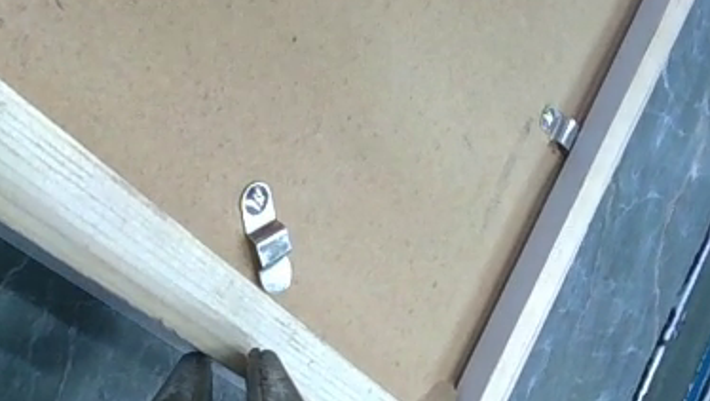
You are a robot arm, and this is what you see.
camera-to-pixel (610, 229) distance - 313 mm
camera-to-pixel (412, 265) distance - 198 mm
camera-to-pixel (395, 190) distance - 187 mm
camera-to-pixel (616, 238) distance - 319 mm
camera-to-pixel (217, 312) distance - 137 mm
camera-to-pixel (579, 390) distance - 322 mm
